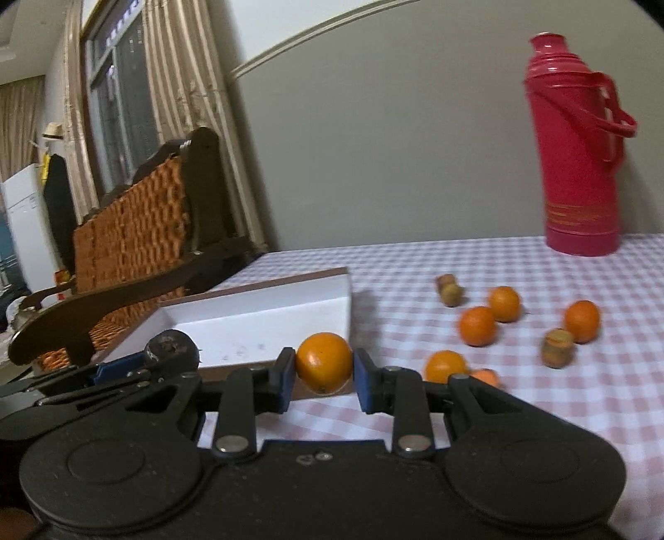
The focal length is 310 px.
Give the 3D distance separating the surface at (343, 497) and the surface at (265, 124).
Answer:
Best guess: 0.842 m.
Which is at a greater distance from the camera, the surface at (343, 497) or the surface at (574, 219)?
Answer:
It's the surface at (574, 219).
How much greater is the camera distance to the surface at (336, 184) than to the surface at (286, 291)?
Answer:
0.267 m, approximately.
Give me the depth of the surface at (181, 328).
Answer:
Somewhere near 0.456 m.
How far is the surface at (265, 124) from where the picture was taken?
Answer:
Depth: 0.737 m.
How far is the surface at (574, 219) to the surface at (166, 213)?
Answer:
approx 0.922 m
